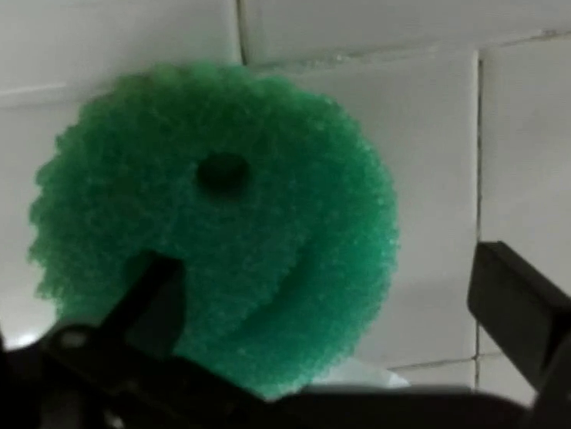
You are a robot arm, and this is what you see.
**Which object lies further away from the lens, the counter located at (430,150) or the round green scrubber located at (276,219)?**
counter

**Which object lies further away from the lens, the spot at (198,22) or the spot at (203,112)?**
spot at (198,22)

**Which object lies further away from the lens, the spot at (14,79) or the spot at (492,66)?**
spot at (492,66)

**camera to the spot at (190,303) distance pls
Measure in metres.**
0.150

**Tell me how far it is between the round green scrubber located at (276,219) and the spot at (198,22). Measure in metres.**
0.066

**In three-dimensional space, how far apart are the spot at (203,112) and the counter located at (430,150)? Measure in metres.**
0.085

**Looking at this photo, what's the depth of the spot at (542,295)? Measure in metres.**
0.136

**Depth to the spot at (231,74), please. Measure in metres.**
0.154

